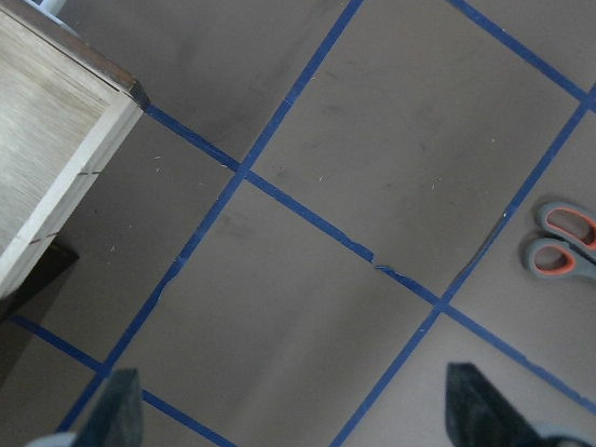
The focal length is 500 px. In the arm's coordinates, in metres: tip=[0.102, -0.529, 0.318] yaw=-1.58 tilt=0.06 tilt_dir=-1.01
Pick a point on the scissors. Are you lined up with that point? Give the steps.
Scissors: at (568, 255)
Where the gripper would land: (250, 233)
Gap right in the picture ~ 0.308 m
Gap up in the picture ~ -0.031 m
Picture right, in the arm's axes = (cos(yaw), sin(yaw)) = (cos(-1.58), sin(-1.58)) = (-0.009, -1.000)
Picture up, in the arm's axes = (-sin(yaw), cos(yaw)) = (1.000, -0.009)
Move = gap right * picture right + gap up * picture up = 0.308 * (-0.009, -1.000) + (-0.031) * (1.000, -0.009) = (-0.034, -0.308) m
Goal = tip + move = (0.102, -0.529) + (-0.034, -0.308) = (0.068, -0.837) m
Distance to move = sqrt((-0.034)**2 + (-0.308)**2) = 0.310 m
Lined up (within 0.02 m)? 0.310 >= 0.02, so no
